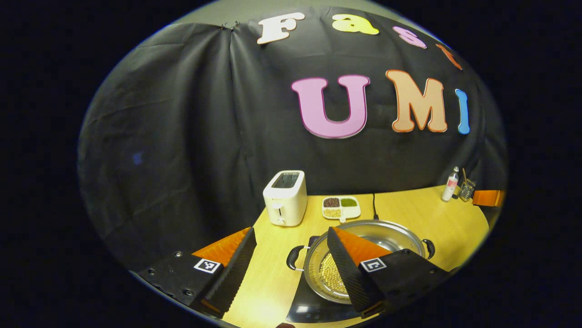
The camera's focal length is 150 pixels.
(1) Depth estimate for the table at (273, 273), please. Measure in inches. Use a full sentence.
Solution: The estimated depth of the table at (273, 273) from the camera is 11.8 inches.
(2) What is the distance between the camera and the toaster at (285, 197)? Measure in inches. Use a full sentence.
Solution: The camera sees the toaster at (285, 197) at a depth of 18.1 inches.
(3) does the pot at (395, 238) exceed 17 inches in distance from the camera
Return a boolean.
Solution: False
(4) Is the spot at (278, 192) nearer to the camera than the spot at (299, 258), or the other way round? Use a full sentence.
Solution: From the camera's viewpoint, the closer of the spot at (299, 258) and the spot at (278, 192) is the spot at (299, 258).
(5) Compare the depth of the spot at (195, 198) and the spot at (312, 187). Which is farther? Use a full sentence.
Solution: When the spot at (195, 198) and the spot at (312, 187) are compared by camera distance, the farther is the spot at (312, 187).
